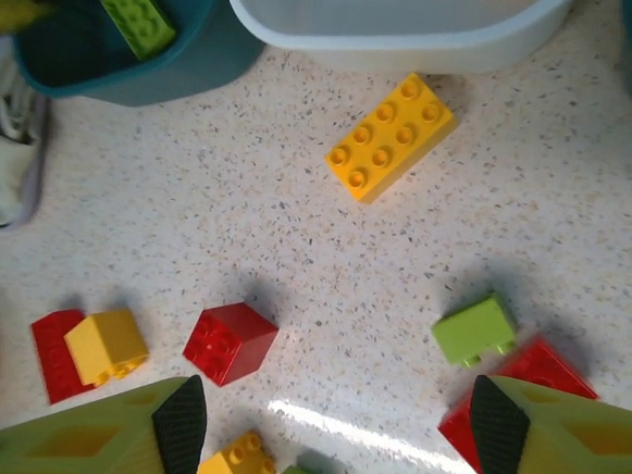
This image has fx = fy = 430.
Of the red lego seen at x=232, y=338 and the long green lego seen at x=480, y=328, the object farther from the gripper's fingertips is the red lego.
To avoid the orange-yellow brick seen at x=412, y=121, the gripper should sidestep left.
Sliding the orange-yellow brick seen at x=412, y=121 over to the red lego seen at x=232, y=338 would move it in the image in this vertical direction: down.
